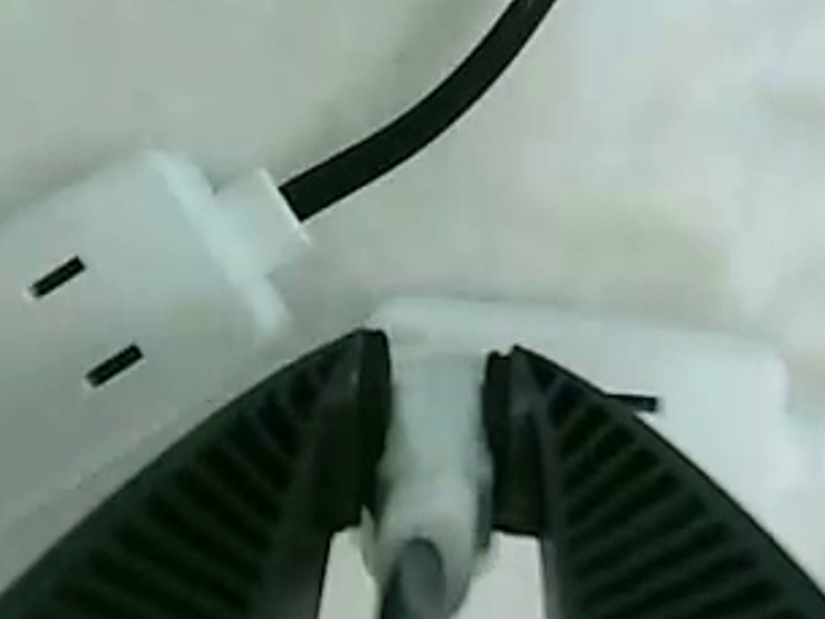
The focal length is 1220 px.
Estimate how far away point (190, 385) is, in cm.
13.7
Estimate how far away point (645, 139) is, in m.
0.158
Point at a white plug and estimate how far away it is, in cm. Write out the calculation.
Location: (82, 325)
Edges: (2, 224), (135, 447)
Apparent span = sqrt((135 - 2)^2 + (447 - 224)^2) = 260 px
Physical span: about 2.9 cm
Depth = focal length * physical span / apparent span = 1220 * 2.9 / 260 = 13.6 cm
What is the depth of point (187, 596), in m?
0.092
